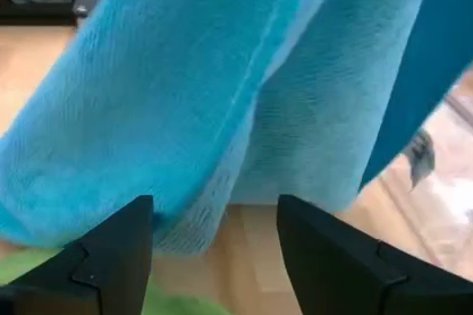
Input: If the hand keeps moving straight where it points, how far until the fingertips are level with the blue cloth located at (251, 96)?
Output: Around 0.7 inches.
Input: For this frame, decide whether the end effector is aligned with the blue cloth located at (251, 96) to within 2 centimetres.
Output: No.
